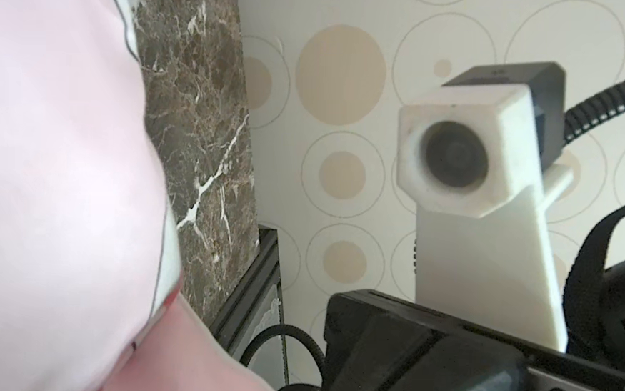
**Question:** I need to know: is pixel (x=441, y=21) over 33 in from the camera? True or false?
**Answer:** false

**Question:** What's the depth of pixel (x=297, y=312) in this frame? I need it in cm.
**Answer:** 67.9 cm

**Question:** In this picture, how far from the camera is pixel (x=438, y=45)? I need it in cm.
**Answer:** 55.1 cm

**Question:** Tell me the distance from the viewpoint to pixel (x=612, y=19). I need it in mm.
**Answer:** 514 mm

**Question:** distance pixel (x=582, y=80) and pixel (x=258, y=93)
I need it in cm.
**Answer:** 34.4 cm

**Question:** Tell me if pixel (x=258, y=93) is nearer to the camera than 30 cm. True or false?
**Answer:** false

